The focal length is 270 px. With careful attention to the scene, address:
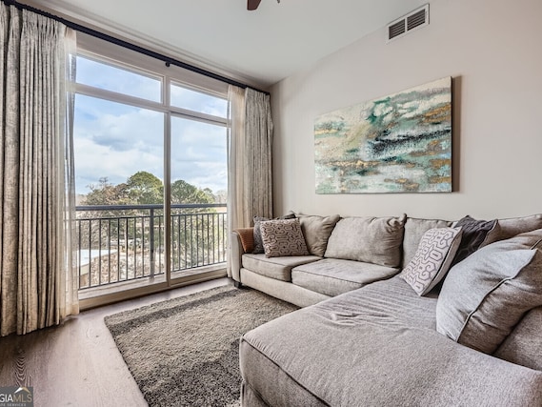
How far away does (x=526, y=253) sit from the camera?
858 millimetres

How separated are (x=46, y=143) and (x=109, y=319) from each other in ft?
5.13

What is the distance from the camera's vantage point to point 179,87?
10.7 feet

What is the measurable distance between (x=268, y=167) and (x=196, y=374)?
110 inches

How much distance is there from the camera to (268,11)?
2391 mm

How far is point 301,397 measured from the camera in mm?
862

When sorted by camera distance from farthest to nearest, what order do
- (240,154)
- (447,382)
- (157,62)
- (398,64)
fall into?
1. (240,154)
2. (157,62)
3. (398,64)
4. (447,382)

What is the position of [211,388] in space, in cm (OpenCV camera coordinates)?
(-32, 100, 144)

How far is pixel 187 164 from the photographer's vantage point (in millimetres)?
3390

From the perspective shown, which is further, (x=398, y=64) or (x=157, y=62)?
(x=157, y=62)

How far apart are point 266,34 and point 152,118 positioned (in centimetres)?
156

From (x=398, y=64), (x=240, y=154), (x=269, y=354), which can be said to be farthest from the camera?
(x=240, y=154)

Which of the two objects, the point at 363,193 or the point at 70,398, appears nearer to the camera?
the point at 70,398

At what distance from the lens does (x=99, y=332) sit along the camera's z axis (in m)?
2.12

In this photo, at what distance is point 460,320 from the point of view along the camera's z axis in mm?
947

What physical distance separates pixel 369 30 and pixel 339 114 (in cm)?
85

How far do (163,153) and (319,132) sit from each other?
1873 mm

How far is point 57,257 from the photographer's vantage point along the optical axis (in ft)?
7.52

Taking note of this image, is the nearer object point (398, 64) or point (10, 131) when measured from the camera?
point (10, 131)

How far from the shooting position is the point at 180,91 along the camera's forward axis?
3278 millimetres

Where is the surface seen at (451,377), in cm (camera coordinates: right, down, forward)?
(52, 50, 75)

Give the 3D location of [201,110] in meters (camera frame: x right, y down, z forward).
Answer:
(-0.89, -1.20, 3.44)

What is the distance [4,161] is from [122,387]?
1.92 meters
